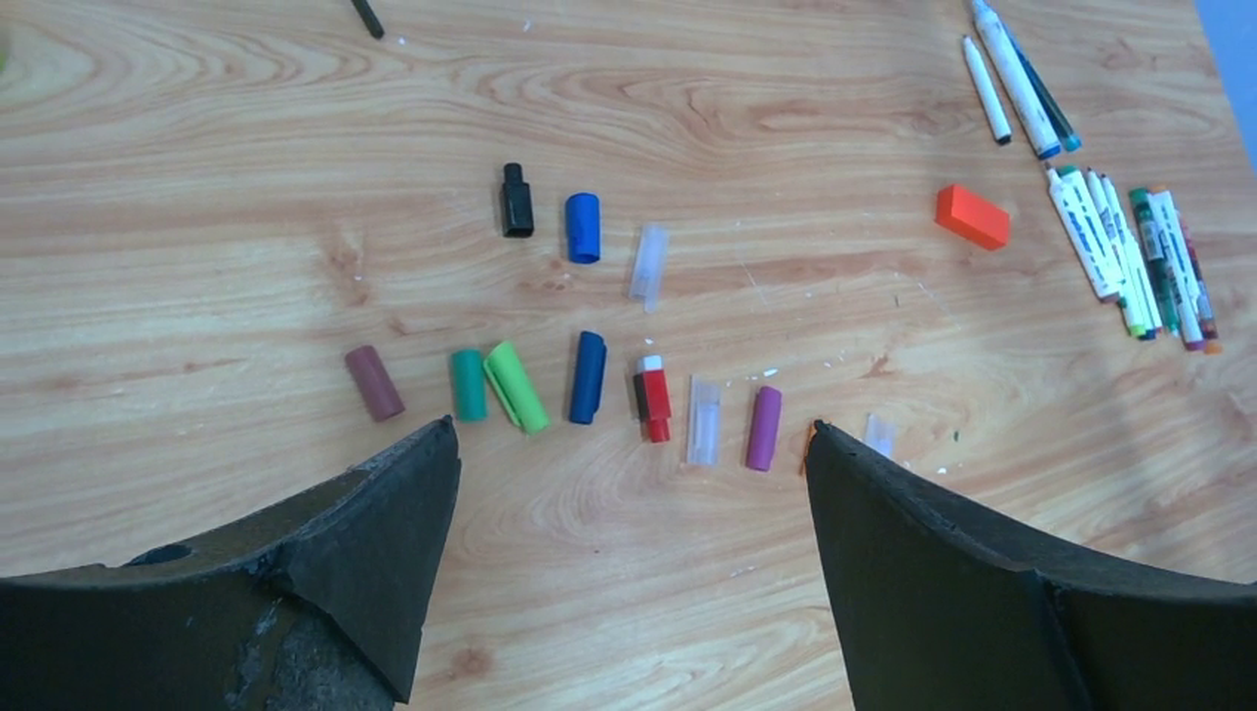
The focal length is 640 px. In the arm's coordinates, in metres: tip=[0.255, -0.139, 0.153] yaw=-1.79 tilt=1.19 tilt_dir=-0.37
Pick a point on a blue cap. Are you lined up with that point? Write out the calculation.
Blue cap: pixel (583, 203)
Going straight down, the gripper lands at: (515, 484)
Gap right in the picture ~ 0.021 m
Gap up in the picture ~ 0.131 m
Picture right, in the arm's axes = (cos(yaw), sin(yaw)) = (cos(-1.79), sin(-1.79)) = (-0.217, -0.976)
Picture up, in the arm's axes = (-sin(yaw), cos(yaw)) = (0.976, -0.217)
Move = gap right * picture right + gap up * picture up = 0.021 * (-0.217, -0.976) + 0.131 * (0.976, -0.217) = (0.123, -0.049) m
New position = tip + move = (0.255, -0.139) + (0.123, -0.049) = (0.378, -0.188) m
Distance to move = sqrt(0.123**2 + (-0.049)**2) = 0.132 m
Lined up (within 0.02 m)? 0.132 >= 0.02, so no
